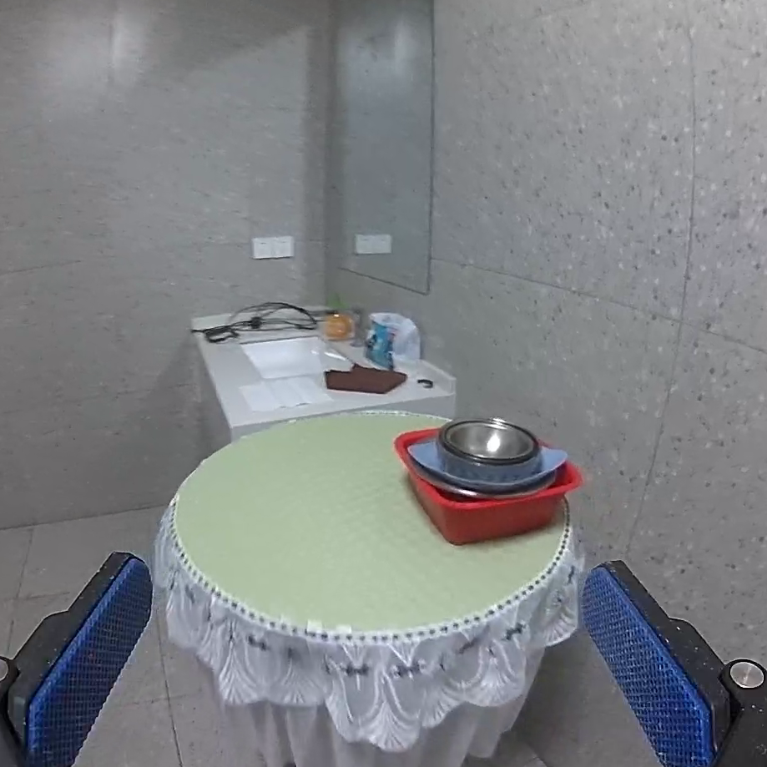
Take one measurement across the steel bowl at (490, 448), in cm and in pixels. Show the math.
Physical size ≈ 13.7 cm
Edge pixels: (437, 450), (540, 450)
Size in pixels = 540 - 437 = 103 px
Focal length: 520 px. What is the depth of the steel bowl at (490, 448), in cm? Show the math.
Depth = focal length × physical size / size in pixels = 520 × 13.7 / 103 = 69.2 cm
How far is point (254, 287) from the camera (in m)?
2.166
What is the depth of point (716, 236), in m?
0.596
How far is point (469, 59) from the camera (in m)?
1.036
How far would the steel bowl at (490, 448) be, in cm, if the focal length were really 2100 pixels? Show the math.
Depth = focal length × physical size / size in pixels = 2100 × 13.7 / 103 = 279.3 cm
